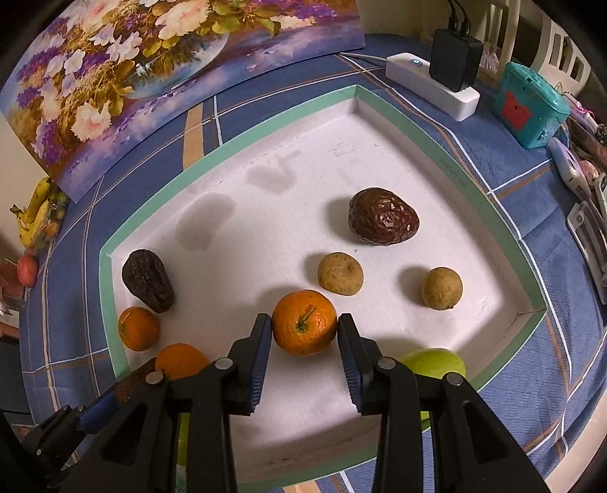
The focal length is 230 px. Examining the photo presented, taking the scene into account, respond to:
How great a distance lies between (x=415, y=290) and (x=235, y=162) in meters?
0.171

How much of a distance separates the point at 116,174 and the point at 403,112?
39.8 cm

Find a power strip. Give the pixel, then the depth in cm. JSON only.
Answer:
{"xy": [433, 91], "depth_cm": 17.4}

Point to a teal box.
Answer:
[531, 106]

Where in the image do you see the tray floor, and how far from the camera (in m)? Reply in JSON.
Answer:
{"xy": [379, 171], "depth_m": 0.162}

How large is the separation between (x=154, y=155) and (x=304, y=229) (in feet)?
0.788

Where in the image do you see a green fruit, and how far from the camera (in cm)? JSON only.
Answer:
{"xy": [436, 362], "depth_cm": 9.1}

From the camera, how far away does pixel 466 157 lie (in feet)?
0.509

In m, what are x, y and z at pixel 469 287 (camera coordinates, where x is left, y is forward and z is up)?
(-0.112, 0.126, -0.018)

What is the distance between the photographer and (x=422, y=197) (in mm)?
150

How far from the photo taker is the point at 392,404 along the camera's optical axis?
0.188 ft

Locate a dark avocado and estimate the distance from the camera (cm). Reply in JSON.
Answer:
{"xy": [148, 281], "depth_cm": 14.8}

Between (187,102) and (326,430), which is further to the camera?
(187,102)

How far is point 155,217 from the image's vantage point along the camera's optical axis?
181 mm

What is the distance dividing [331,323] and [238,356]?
0.051m

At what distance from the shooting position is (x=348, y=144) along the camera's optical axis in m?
0.175

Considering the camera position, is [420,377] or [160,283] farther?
[160,283]

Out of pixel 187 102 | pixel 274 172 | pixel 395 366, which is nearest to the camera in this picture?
pixel 395 366

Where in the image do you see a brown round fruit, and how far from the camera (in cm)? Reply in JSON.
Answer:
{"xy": [383, 222], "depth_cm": 12.3}

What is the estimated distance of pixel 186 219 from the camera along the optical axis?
0.605ft

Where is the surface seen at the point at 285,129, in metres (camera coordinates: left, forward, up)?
(0.015, 0.176, 0.112)

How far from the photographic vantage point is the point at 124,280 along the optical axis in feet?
0.474

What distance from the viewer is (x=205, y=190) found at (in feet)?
0.615
